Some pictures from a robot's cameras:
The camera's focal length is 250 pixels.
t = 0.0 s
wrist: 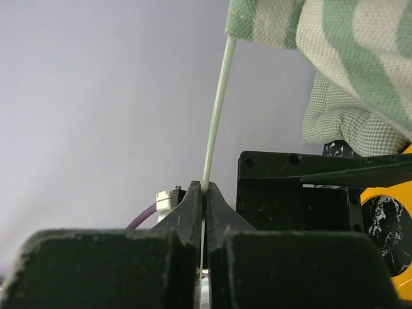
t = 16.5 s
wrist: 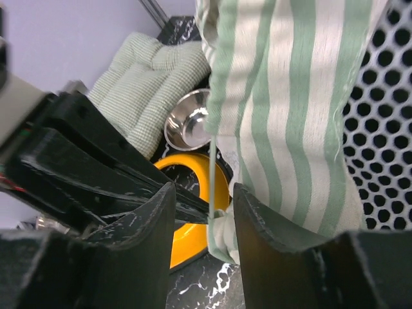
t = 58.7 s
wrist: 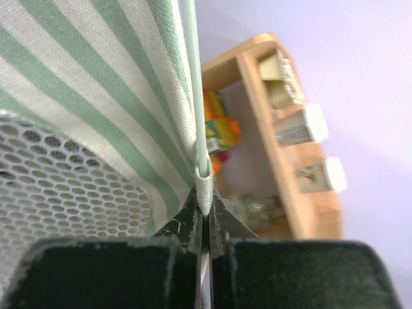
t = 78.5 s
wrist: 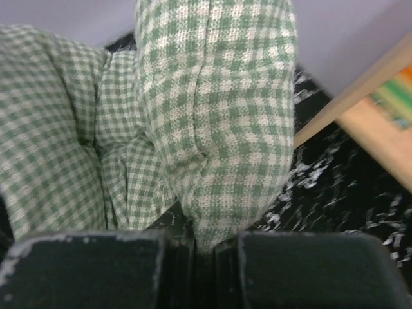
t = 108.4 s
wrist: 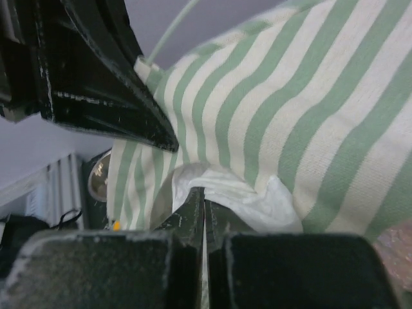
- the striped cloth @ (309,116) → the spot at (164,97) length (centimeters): 8.2
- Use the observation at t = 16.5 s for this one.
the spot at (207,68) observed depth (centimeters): 55.1
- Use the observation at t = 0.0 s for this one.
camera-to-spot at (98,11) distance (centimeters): 63.2
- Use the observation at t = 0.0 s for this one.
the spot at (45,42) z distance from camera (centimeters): 63.2
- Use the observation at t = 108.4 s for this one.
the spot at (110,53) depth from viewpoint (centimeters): 13.3
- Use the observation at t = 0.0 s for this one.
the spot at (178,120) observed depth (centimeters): 69.5
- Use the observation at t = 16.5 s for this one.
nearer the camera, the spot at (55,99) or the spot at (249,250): spot at (249,250)
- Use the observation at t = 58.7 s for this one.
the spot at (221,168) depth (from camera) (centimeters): 71.5
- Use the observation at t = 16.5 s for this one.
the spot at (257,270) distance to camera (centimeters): 8.2
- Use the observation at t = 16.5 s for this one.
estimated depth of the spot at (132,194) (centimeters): 16.3
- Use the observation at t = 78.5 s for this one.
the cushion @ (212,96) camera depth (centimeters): 7.7
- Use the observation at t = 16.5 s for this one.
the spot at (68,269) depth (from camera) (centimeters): 4.0
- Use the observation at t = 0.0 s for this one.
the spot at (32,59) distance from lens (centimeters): 63.6
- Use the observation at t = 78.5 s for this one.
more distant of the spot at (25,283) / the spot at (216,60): spot at (216,60)
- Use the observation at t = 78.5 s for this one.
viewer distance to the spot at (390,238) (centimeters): 51.5
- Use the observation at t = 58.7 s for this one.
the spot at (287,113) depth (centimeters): 53.2
